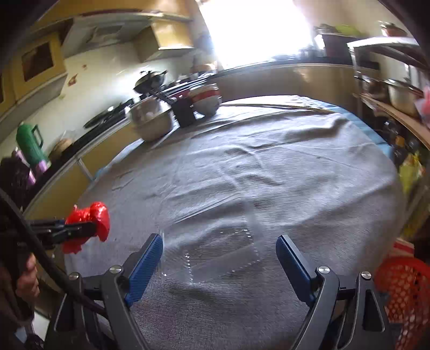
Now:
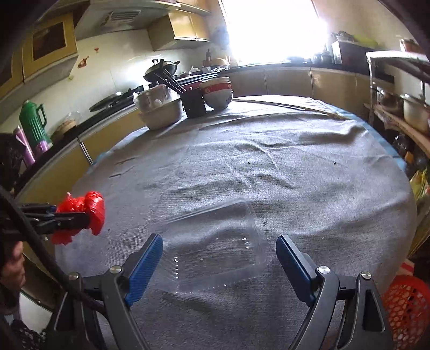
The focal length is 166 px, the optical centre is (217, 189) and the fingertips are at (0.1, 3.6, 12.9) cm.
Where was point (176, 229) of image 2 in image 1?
[176, 231]
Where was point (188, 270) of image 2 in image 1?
[190, 264]
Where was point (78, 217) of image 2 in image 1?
[85, 226]
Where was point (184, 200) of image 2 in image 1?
[182, 206]
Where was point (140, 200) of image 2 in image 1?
[142, 209]
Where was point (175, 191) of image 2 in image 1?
[173, 198]
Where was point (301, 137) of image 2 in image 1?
[286, 136]
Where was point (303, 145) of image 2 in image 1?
[289, 143]
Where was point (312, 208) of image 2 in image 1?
[296, 201]
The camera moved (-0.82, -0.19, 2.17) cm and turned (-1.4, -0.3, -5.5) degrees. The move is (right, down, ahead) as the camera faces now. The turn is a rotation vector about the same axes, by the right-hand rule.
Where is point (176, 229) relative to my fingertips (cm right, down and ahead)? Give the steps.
Same point in image 1: (176, 231)
Lens distortion: small
With the camera's turn undone = (176, 231) rotated by (1.4, 0.3, 5.5) degrees = (174, 223)
Shift in y = 223 - 229 = -6 px, too small to triangulate
Depth: about 17.0 cm
Right of the camera: about -4.4 cm
Down from the camera: about 4.2 cm
From the fingertips = (right, down, depth) - fingertips = (-4.4, 4.2, 17.0) - (0.1, 3.6, 12.9) = (-4.5, 0.6, 4.1) cm
If I closed now, would that point be between the fingertips? no
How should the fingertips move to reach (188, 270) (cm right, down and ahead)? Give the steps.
Same point in image 1: (190, 264)
Lens distortion: noticeable, but triangulation still works here
With the camera's turn undone = (190, 264) rotated by (1.4, 0.3, 5.5) degrees = (184, 256)
Shift in y = 256 - 270 = -14 px
Pixels from centre = 256 - 189 = 67 px
Depth = (focal length * move down - pixels from centre * move ahead) / shift = (166 * (-0.19) - 67 * 2.17) / (-14) = (-31.54 - 145.39) / (-14) = -176.93 / (-14) = 12.6 cm
Right of the camera: about -2.4 cm
Down from the camera: about 6.7 cm
From the fingertips = (right, down, depth) - fingertips = (-2.4, 6.7, 12.6) - (0.1, 3.6, 12.9) = (-2.5, 3.1, -0.3) cm
If I closed now, would that point be between the fingertips? no
